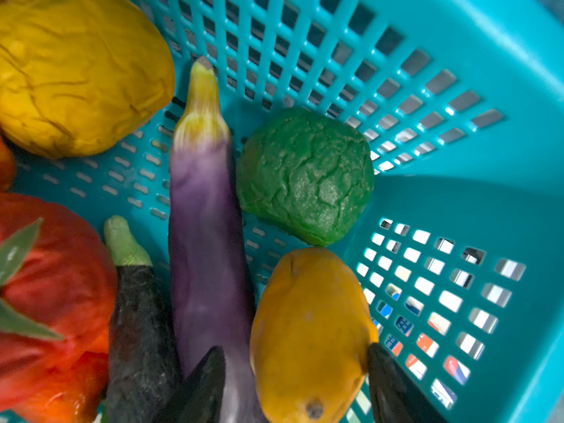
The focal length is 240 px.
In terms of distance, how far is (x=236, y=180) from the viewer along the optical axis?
0.376 ft

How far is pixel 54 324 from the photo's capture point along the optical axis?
8.8cm

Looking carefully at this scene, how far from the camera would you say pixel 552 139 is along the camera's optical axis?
73 millimetres

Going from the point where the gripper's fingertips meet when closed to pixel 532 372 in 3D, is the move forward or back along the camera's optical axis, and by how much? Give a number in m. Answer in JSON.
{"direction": "back", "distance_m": 0.020}

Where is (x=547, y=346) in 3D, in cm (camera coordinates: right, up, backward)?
(8.6, -4.1, -7.2)

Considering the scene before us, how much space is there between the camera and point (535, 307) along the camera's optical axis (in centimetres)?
7.7

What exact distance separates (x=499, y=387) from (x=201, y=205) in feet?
0.432

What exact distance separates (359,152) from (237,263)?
0.074 m

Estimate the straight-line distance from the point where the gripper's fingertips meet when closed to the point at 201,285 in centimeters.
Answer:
4.8

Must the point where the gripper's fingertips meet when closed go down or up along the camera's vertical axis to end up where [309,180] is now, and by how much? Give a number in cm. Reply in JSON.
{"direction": "up", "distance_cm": 6.6}

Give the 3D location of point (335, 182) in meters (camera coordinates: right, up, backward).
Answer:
(0.022, 0.011, -0.098)

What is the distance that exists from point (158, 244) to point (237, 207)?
0.069 metres

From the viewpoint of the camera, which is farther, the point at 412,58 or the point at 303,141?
the point at 303,141

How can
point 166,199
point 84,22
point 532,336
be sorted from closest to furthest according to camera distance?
point 532,336 < point 84,22 < point 166,199

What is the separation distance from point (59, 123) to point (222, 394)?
12.4cm

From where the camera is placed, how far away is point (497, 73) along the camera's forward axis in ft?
0.218

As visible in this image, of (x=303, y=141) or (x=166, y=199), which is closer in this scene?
(x=303, y=141)

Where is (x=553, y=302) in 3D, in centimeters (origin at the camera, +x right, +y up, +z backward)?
(9.0, -2.8, -7.4)

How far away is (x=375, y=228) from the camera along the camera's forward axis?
0.507 feet

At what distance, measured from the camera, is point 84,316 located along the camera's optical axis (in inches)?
3.81

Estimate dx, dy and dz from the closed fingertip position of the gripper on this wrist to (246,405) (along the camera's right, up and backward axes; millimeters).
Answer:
(-18, -24, -8)

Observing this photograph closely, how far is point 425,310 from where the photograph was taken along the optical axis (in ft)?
0.357

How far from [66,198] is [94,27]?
0.096 metres

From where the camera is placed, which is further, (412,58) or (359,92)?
(359,92)

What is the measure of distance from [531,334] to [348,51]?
0.111 m

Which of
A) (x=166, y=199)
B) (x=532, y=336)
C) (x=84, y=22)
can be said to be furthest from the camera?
(x=166, y=199)

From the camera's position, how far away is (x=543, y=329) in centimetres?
7.4
